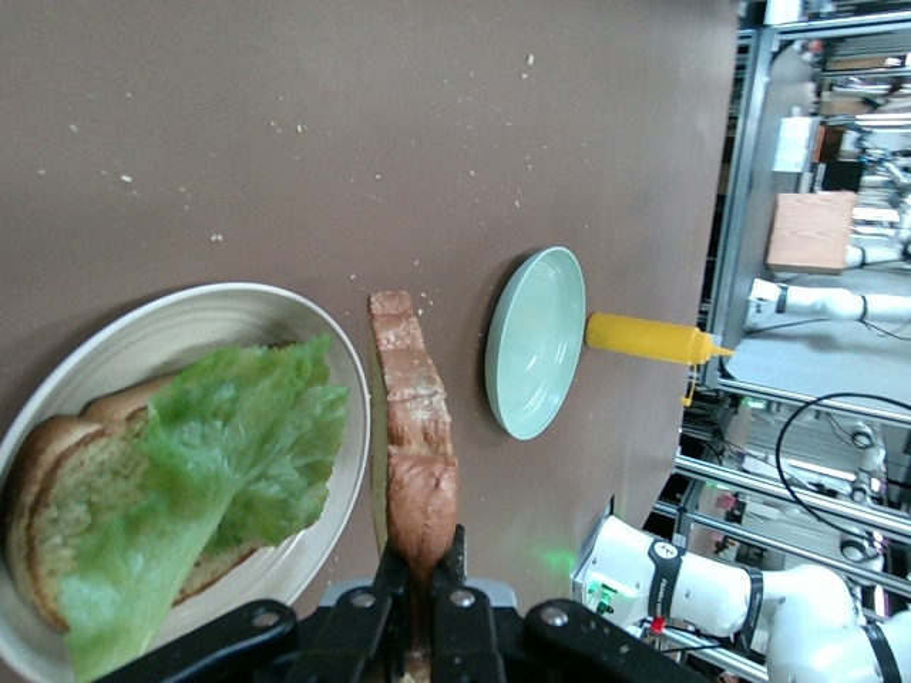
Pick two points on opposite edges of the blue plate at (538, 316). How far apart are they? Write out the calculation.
True size ≈ 19.9 cm
Opposite edges: (515, 438), (553, 248)
Size in pixels = √((553 − 515)² + (438 − 248)²) = 194 px
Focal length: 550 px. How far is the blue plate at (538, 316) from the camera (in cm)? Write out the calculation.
Depth = focal length × true size ÷ size in pixels = 550 × 19.9 ÷ 194 = 56.4 cm
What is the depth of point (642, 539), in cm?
100.6
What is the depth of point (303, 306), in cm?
31.3
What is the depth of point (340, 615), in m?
0.111
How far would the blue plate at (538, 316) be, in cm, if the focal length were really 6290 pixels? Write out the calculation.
Depth = focal length × true size ÷ size in pixels = 6290 × 19.9 ÷ 194 = 645.2 cm
